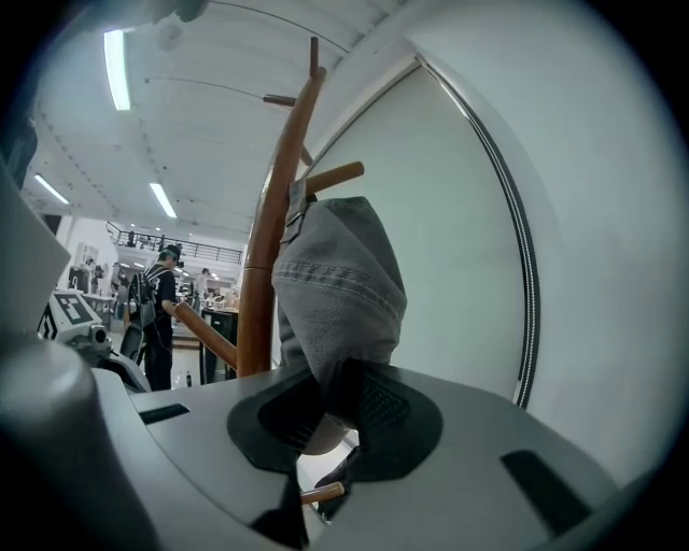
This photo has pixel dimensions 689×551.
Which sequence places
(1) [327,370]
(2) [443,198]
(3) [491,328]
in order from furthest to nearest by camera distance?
1. (2) [443,198]
2. (3) [491,328]
3. (1) [327,370]

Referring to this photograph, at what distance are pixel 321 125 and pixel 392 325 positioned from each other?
1594 millimetres

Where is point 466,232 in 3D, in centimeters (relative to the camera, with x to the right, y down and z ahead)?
(36.2, -12.8, 40.4)

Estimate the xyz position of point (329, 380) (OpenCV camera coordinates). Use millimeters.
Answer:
(-8, 59, 82)

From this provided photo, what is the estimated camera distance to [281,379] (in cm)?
7.0

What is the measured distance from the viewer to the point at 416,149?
0.55m

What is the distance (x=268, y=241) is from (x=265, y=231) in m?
0.01

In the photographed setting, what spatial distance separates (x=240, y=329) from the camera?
127 mm

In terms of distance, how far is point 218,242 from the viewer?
144.83 inches

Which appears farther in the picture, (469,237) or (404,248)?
(404,248)

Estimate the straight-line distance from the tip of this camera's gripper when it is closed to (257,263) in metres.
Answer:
0.10

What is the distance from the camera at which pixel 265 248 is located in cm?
13.9

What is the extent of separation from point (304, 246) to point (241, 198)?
3.17m

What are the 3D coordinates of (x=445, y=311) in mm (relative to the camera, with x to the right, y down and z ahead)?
(302, 105, 432)

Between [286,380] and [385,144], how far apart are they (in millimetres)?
987

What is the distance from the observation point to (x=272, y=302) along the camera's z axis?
14.6cm

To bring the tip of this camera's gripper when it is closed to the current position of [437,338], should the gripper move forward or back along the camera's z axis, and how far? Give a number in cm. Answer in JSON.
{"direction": "forward", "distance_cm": 32.8}

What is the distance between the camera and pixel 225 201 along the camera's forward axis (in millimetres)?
2486

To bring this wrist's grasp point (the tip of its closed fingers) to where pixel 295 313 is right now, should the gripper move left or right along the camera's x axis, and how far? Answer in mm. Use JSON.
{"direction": "left", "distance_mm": 22}

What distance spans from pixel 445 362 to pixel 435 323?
0.12 meters

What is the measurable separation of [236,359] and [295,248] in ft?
0.40

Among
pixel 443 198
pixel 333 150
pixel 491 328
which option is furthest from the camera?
pixel 333 150

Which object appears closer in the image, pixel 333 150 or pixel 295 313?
pixel 295 313

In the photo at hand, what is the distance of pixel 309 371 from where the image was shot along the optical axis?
82 mm

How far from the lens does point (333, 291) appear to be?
0.10 m

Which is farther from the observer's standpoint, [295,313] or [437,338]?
[437,338]

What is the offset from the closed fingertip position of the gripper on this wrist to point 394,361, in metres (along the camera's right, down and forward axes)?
(0.190, 0.252, 0.426)
